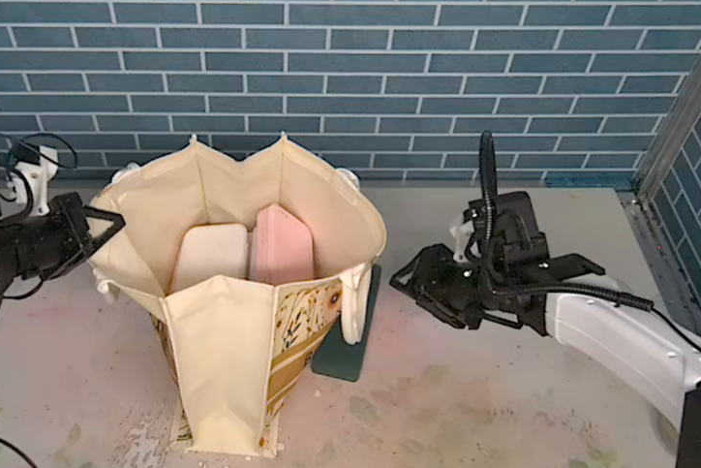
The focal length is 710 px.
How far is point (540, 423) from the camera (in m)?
0.960
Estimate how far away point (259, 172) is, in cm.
86.5
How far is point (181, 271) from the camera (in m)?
0.982
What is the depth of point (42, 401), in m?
0.973
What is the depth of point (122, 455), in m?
0.925
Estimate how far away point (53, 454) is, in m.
0.927
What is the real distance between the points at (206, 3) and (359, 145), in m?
0.369
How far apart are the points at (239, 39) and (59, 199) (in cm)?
43.4
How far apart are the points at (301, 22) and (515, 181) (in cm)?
50.3
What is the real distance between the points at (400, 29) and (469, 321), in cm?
44.9
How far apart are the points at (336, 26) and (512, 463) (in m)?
0.648
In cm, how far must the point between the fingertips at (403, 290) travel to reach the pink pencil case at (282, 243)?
16.9
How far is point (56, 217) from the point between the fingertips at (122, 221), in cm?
10.5
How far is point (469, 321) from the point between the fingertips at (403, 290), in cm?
10.7
